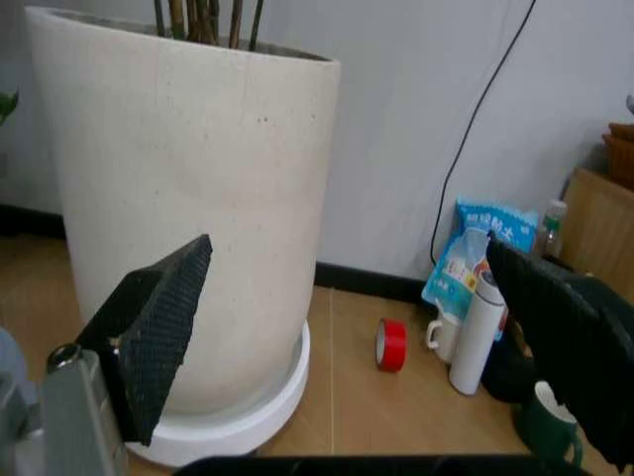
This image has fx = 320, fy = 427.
### Give me the range from the camera to the spot at (288, 213). Answer in cm. Number only.
40.8

### Give me the range from the camera to the spot at (378, 203). Answer in cm. Number only.
90.0

### Give me the range from the camera to the spot at (138, 68). Answer in cm. Number only.
29.8

### Give me the range from the camera to the spot at (441, 267). Answer in cm. Number only.
81.9

### Give me the range from the camera to the spot at (194, 440). Answer in cm. Number only.
46.2

### Give me the range from the camera to the spot at (126, 211). Answer in cm. Number only.
34.6

### Tell me how far into the scene the spot at (106, 233) sits, measured from the camera. Answer in cm. Number only.
36.2

